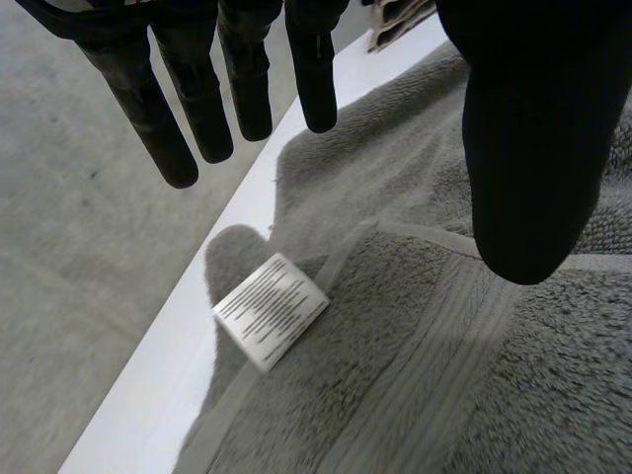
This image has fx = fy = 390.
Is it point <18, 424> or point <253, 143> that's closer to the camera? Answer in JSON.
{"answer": "point <18, 424>"}
